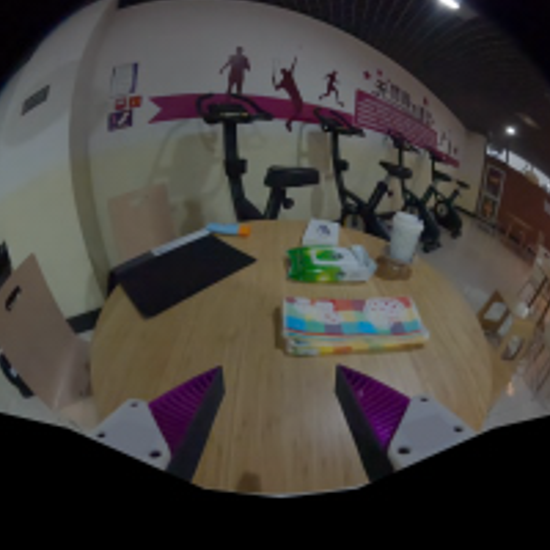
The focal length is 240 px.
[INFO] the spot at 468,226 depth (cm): 417.5
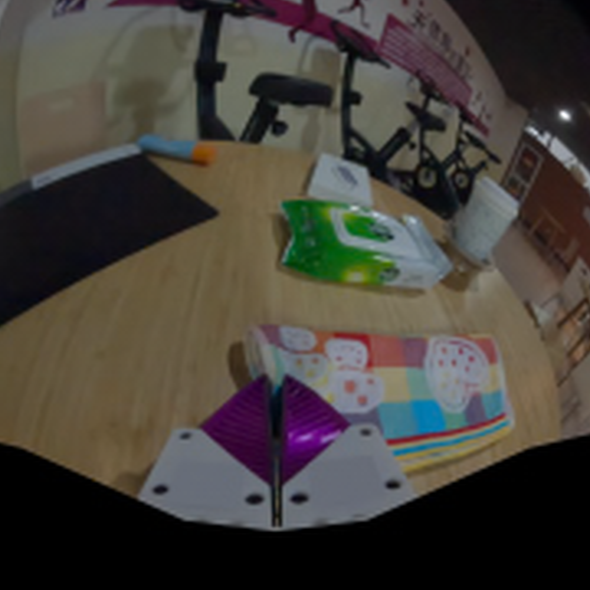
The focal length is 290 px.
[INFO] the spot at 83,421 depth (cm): 13.8
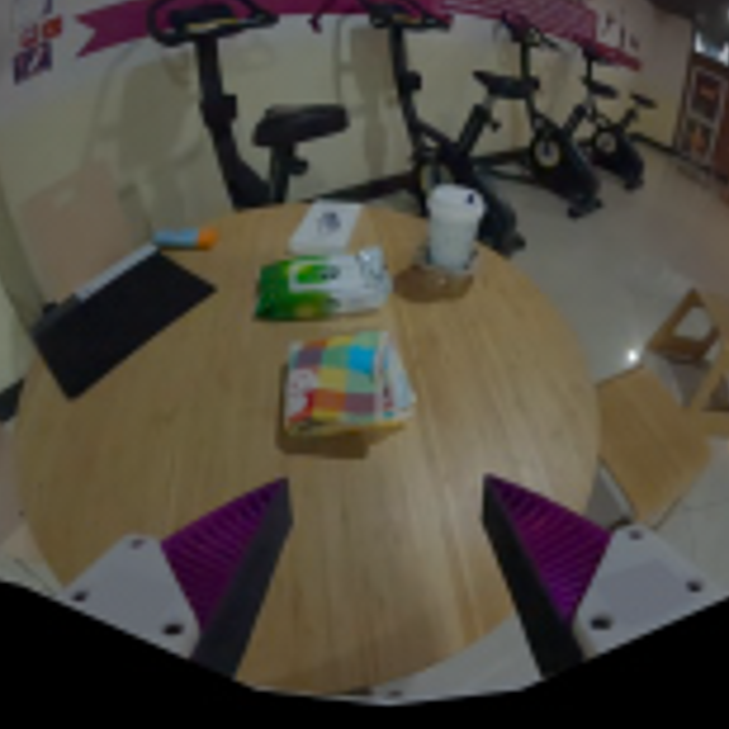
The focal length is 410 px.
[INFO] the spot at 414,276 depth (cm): 70.6
